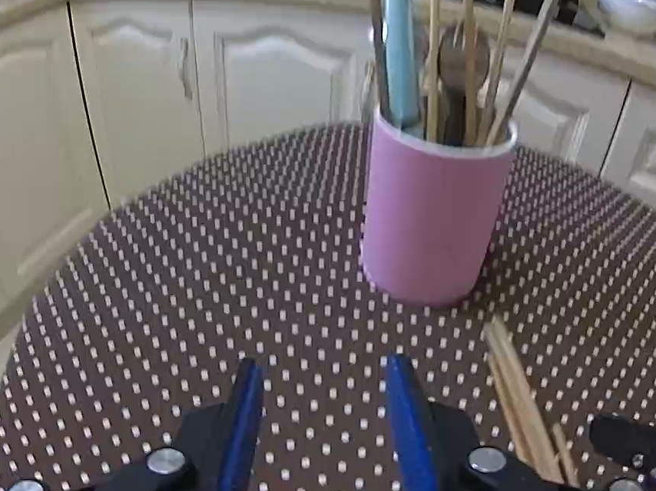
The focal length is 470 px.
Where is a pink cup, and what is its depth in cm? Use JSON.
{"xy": [434, 198], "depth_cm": 23.7}
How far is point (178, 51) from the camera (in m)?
0.910
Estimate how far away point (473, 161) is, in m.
0.219
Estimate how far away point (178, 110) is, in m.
1.012
